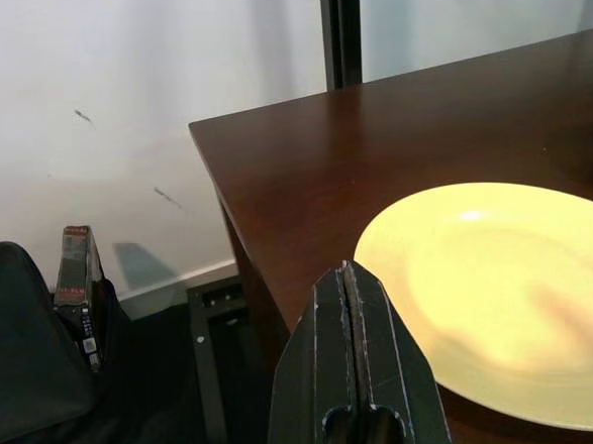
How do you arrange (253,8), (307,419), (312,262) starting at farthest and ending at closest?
(253,8)
(312,262)
(307,419)

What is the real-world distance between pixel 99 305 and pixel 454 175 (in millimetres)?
743

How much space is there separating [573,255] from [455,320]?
0.341 ft

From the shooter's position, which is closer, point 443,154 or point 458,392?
point 458,392

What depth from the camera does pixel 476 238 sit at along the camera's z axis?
291mm

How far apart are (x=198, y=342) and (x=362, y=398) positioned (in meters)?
0.890

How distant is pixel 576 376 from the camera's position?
193 millimetres

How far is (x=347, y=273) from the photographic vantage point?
9.5 centimetres

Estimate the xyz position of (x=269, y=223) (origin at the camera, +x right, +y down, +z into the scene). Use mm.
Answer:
(-22, 1, 336)

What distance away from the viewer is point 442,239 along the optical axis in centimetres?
29.3

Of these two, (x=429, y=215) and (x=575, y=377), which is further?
(x=429, y=215)

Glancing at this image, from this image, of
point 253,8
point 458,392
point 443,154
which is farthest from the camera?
point 253,8

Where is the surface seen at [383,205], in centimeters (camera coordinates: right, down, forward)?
(7.2, -1.4, 34.0)

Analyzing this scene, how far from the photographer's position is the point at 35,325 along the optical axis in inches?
26.58

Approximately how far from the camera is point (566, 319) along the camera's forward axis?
223mm

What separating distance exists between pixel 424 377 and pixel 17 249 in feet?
2.457

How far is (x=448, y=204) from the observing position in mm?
313

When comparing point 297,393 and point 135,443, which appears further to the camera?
point 135,443

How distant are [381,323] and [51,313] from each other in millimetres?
741

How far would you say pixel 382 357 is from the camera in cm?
7.5

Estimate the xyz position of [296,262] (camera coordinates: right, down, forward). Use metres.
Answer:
(0.000, 0.029, 0.291)

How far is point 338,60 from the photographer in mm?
751

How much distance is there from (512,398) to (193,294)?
93.1 cm
